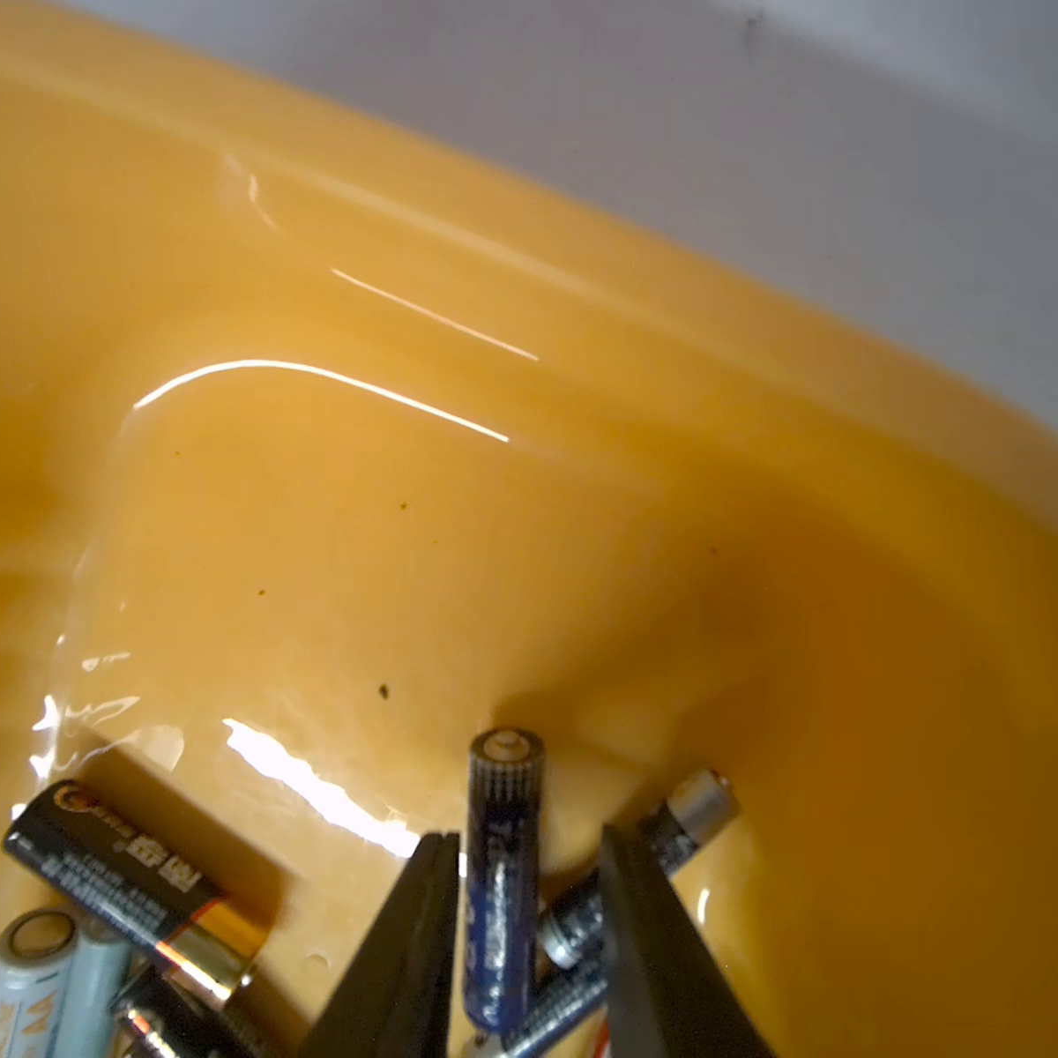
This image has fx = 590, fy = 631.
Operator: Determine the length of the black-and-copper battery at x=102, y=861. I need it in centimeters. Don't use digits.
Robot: five centimetres
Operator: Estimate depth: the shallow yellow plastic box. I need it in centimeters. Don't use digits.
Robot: ten centimetres
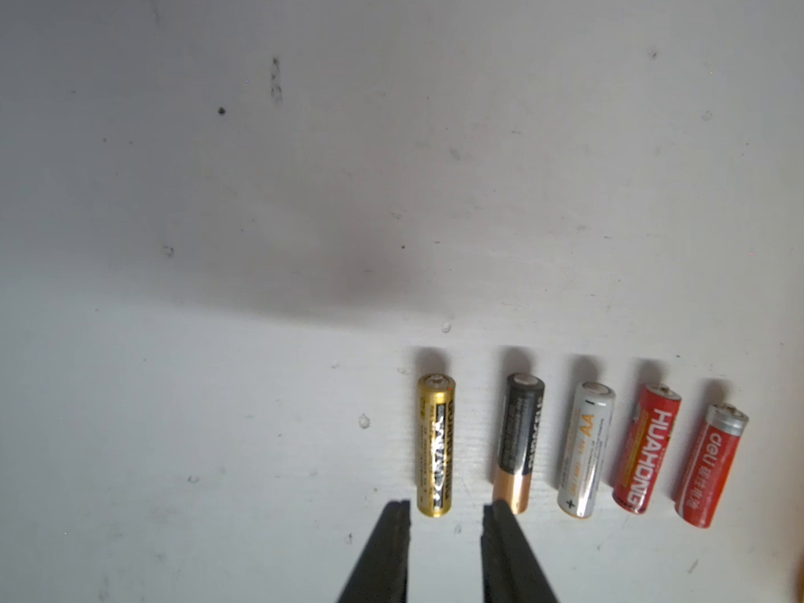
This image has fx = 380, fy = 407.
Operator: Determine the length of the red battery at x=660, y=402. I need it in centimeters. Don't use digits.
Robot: five centimetres
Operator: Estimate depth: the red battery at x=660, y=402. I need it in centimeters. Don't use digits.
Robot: fourteen centimetres
